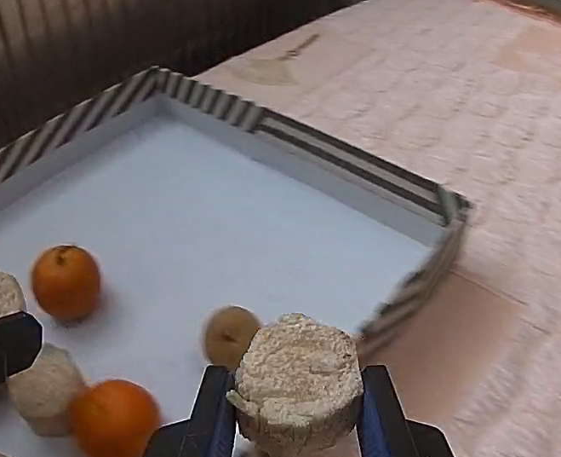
From where the picture was taken, the spot at [229, 169] is about 29.7 cm away.
Measured from the camera, the spot at [317, 77] is 38.4 cm away.
From the viewpoint of this photo, the spot at [20, 144] is 27.4 cm away.
The distance of the spot at [443, 1] from the spot at [317, 77] is about 24.8 cm.
Between the spot at [272, 355] and the spot at [190, 131], the lens is nearest to the spot at [272, 355].
Looking through the camera, the spot at [318, 400] is about 10.7 cm away.
The range from the camera to the spot at [443, 1] is 52.4 cm.
